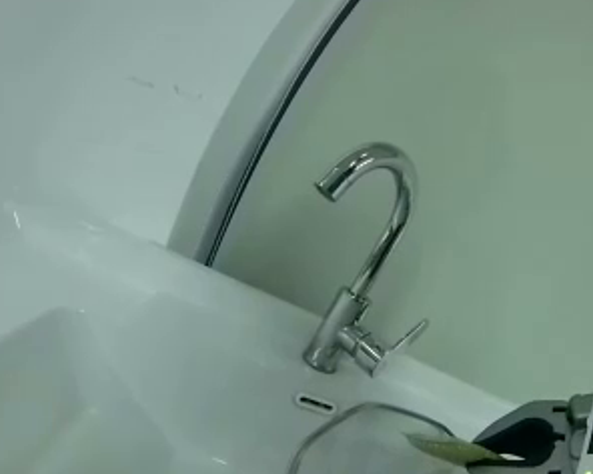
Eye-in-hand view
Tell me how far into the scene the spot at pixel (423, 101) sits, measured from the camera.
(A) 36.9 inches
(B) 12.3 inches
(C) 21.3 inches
(C)
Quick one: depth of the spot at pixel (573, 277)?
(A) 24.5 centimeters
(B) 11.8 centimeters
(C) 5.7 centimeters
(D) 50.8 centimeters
(D)
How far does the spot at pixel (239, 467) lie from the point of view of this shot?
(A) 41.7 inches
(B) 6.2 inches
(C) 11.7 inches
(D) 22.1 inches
(C)
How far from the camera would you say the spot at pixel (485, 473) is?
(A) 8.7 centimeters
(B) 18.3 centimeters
(B)
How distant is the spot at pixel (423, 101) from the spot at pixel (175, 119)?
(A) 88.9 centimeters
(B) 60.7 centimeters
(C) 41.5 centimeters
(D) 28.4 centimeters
(C)
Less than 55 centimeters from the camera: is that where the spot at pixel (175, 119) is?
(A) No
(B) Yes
(B)
